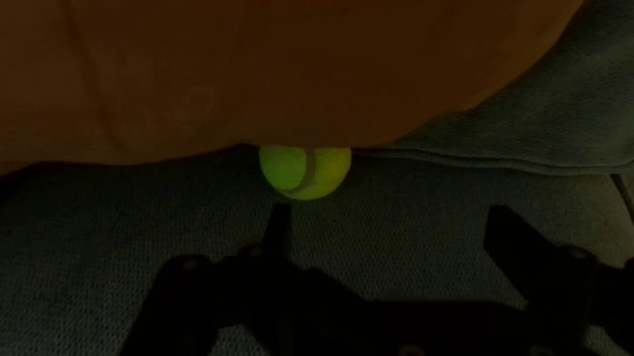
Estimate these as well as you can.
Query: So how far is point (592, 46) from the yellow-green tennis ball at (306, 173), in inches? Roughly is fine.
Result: Roughly 7 in.
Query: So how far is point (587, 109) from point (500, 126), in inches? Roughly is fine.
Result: Roughly 2 in.
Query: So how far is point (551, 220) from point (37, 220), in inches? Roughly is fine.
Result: Roughly 14 in.
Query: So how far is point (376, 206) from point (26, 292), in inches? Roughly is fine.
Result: Roughly 9 in.
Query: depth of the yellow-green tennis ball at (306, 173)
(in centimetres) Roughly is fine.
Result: The yellow-green tennis ball at (306, 173) sits about 23 cm away.
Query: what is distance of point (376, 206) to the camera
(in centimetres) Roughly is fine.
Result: 26 cm from the camera.
